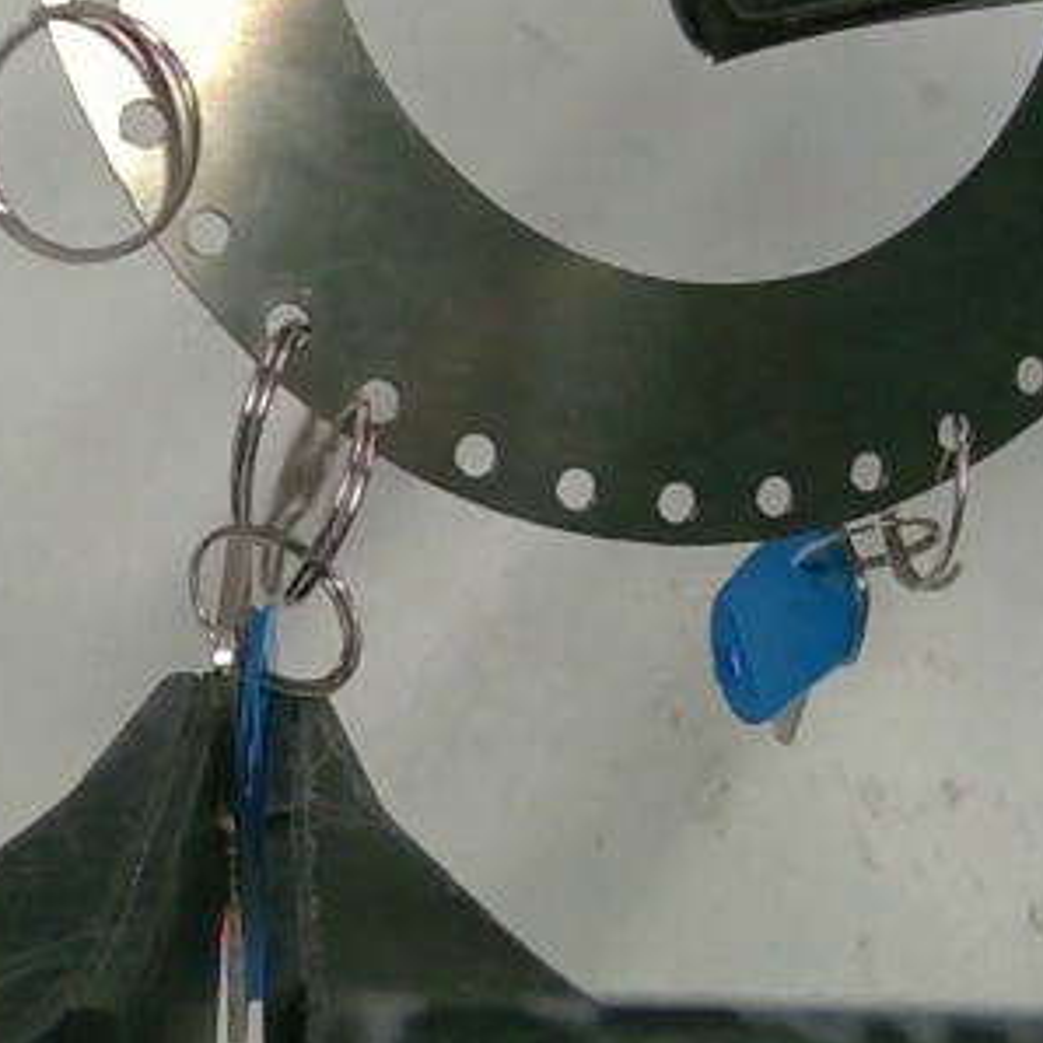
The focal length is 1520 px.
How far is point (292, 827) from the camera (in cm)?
10.1
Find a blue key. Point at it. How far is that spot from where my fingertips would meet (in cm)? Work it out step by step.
Where the fingertips would meet: at (250, 712), depth ≈ 14.9 cm
Blue key: at (789, 607), depth ≈ 17.5 cm
Forward = object depth - fingertip depth = 17.5 - 14.9 = 2.6 cm
Right of the fingertips ≈ 6.1 cm
Down from the fingertips ≈ -0.9 cm
Straight-line distance = √(forward² + right² + down²) = √(2.6² + 6.1² + (-0.9)²) = 6.7 cm
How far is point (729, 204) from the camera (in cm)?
44.3
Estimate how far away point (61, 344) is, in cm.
38.4
